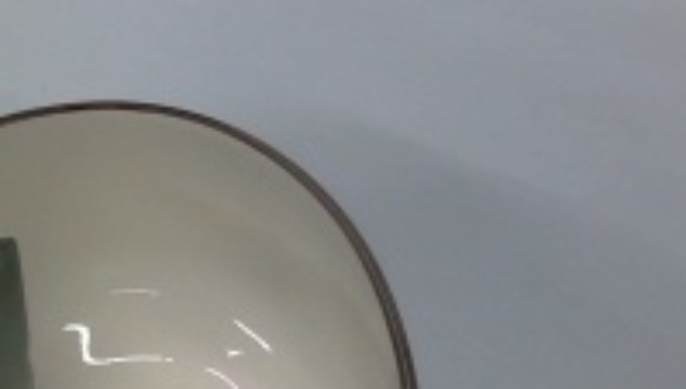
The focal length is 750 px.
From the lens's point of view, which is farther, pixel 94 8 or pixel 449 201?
pixel 94 8

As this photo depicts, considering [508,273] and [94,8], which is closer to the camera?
[508,273]

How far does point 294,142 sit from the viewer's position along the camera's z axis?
0.200 metres

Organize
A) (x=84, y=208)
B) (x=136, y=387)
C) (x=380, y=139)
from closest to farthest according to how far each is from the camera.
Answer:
(x=84, y=208) < (x=136, y=387) < (x=380, y=139)

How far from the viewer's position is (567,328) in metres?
0.164

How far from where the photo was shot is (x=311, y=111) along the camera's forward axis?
204mm

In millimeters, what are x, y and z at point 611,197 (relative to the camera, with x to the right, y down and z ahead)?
(63, 1, 178)

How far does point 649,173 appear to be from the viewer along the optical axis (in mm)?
180

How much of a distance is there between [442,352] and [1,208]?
0.095 metres

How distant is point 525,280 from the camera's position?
0.171 meters

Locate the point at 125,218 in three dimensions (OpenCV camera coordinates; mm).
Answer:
(-42, 5, 142)

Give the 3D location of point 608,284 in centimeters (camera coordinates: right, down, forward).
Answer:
(5.8, 2.0, 16.7)

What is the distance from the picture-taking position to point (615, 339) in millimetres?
161

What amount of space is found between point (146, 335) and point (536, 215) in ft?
0.308

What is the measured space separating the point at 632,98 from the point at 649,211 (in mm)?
33

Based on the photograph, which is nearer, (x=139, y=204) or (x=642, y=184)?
(x=139, y=204)

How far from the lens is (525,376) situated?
0.523ft

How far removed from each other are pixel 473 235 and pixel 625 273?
3.4cm

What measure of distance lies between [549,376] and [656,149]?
0.063 metres

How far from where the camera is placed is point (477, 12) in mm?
213

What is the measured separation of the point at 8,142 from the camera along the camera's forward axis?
128 mm

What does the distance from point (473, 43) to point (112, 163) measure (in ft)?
0.372

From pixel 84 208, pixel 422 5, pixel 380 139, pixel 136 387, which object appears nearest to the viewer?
pixel 84 208
